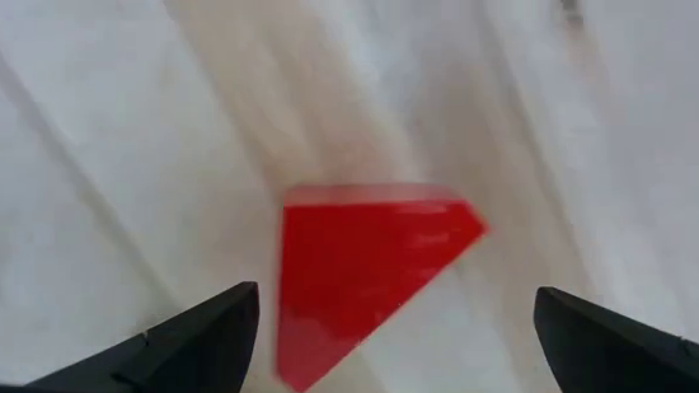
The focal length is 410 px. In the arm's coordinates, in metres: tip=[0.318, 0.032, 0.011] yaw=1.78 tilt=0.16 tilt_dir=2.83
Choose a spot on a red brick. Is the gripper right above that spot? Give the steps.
Red brick: pixel (360, 272)
Going straight down, the gripper lands at: (399, 300)
Offset right in the picture ≈ -0.010 m
Offset up in the picture ≈ 0.009 m
Picture right, in the arm's axes = (cos(yaw), sin(yaw)) = (cos(1.78), sin(1.78)) = (-0.208, 0.978)
Picture up, in the arm's axes = (-sin(yaw), cos(yaw)) = (-0.978, -0.208)
Move = offset right × picture right + offset up × picture up = -0.010 × (-0.208, 0.978) + 0.009 × (-0.978, -0.208) = (-0.007, -0.012) m
Target = tip + move = (0.318, 0.032) + (-0.007, -0.012) = (0.311, 0.020) m
Distance to move = √((-0.007)² + (-0.012)²) = 0.014 m
Lined up (within 0.02 m)? 0.014 < 0.02, so yes
